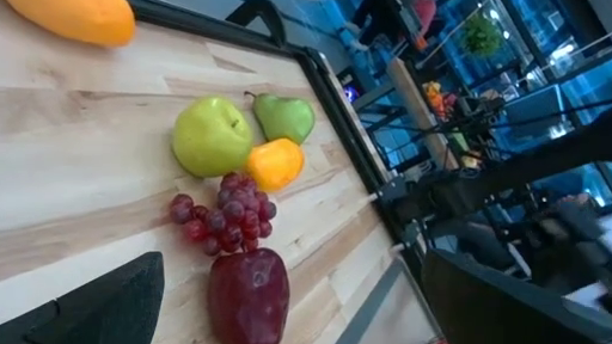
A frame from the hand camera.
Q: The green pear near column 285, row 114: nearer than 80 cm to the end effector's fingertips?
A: Yep
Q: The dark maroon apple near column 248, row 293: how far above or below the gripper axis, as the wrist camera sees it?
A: Down: 11 cm
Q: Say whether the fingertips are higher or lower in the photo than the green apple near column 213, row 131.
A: Lower
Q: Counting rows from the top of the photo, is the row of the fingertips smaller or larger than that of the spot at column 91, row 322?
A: Smaller
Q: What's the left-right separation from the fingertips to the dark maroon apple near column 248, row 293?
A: Left: 2 cm
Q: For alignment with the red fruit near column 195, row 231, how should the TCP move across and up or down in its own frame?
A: Left: 6 cm and down: 8 cm
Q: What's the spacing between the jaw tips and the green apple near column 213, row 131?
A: Approximately 26 cm
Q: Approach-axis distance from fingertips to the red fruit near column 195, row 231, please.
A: Approximately 20 cm
